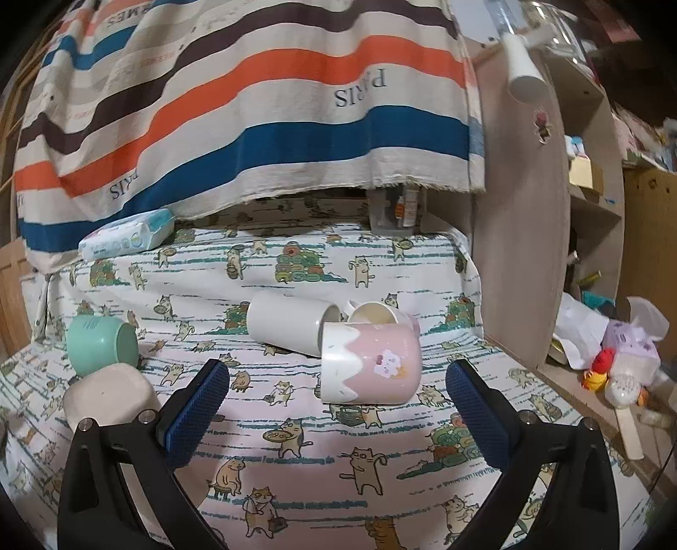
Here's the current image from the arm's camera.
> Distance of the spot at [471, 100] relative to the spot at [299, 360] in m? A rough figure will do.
~0.49 m
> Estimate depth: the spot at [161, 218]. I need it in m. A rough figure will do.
Estimated at 0.40 m.
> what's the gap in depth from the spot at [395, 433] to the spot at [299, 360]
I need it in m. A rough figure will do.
Looks like 0.13 m.
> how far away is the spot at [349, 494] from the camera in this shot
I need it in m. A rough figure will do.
Roughly 0.15 m.
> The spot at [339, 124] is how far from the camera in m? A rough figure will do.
Depth: 0.37 m.
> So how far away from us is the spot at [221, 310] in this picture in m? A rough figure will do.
Depth: 0.41 m.
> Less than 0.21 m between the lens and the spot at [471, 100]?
No
